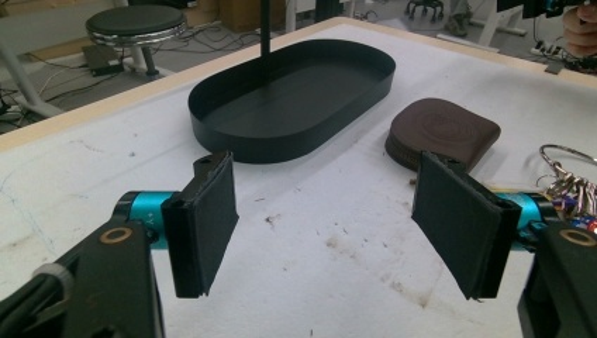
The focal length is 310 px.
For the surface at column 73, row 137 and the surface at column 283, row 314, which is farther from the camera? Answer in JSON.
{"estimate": "surface at column 73, row 137"}

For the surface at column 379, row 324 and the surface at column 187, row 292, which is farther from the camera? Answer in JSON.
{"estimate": "surface at column 379, row 324"}

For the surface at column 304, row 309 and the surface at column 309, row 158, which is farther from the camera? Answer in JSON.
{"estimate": "surface at column 309, row 158"}

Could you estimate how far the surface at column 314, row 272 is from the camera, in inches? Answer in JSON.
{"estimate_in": 7.8}

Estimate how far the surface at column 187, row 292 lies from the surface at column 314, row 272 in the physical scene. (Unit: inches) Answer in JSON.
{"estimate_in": 5.2}

